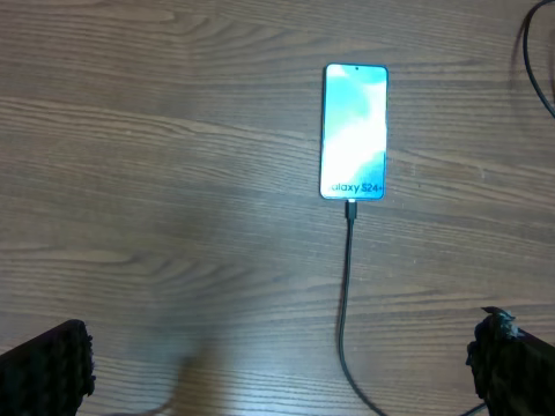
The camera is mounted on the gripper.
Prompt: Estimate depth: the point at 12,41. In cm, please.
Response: 41.6

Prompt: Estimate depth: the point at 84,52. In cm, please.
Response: 42.2

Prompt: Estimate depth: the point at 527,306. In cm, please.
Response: 46.6

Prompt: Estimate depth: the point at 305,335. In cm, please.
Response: 44.4

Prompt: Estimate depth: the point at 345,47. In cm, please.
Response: 44.7

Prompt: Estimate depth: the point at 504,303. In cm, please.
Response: 46.4

